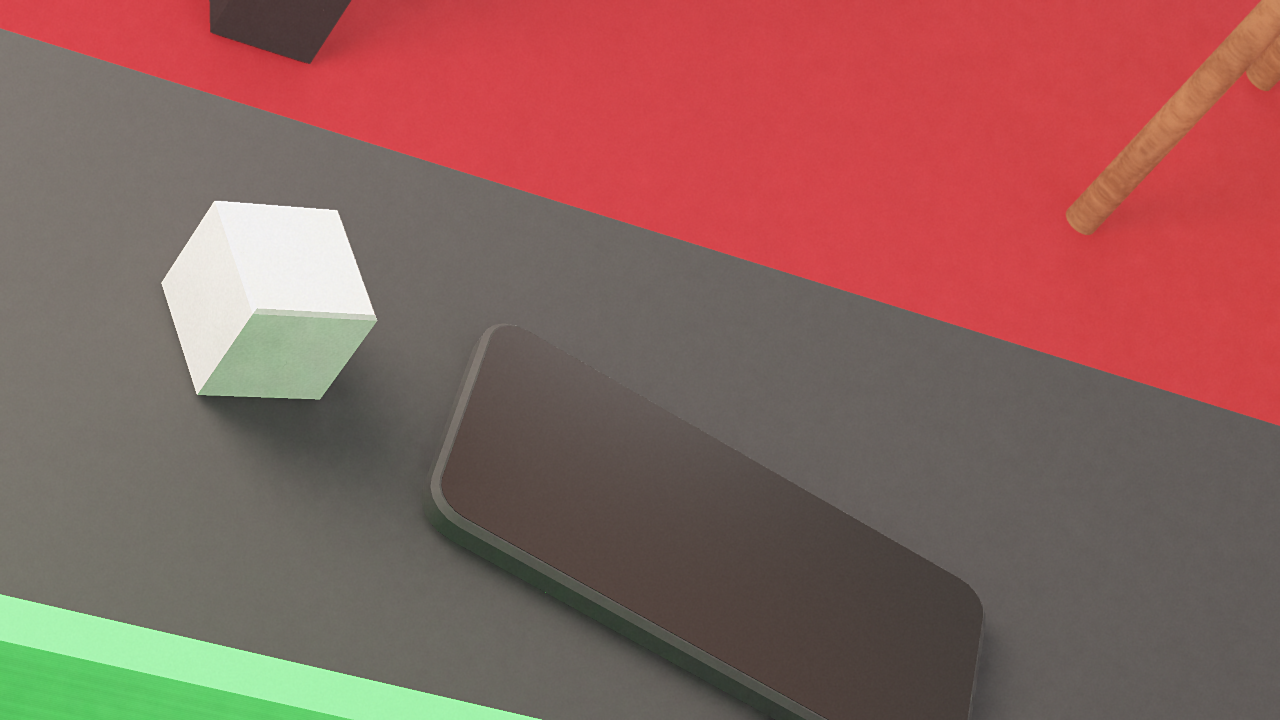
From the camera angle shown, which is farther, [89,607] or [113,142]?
[113,142]

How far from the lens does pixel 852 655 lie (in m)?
0.762

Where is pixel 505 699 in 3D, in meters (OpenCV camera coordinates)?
(-0.031, 0.077, 0.706)

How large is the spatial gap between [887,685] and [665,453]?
7.9cm

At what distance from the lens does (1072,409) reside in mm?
886

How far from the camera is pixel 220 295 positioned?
707 mm

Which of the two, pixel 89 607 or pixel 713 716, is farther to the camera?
pixel 713 716

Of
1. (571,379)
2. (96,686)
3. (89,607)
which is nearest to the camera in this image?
(96,686)

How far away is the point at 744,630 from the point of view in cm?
74.8

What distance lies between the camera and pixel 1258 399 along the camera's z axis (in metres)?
2.467

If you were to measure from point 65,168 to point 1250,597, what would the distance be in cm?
35.5

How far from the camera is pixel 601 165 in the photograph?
2223 mm

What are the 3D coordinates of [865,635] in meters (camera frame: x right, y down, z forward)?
(0.056, 0.068, 0.769)

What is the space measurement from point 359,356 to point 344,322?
0.041 m

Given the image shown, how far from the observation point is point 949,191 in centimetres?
242.6

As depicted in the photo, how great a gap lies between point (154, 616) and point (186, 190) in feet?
0.426

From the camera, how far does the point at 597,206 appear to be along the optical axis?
7.190 ft
